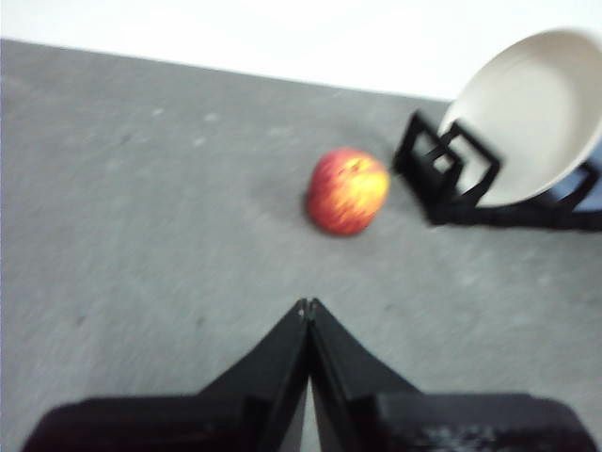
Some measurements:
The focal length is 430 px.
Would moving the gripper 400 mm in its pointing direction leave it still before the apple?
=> No.
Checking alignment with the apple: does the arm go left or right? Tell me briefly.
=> The apple is positioned to the gripper's right.
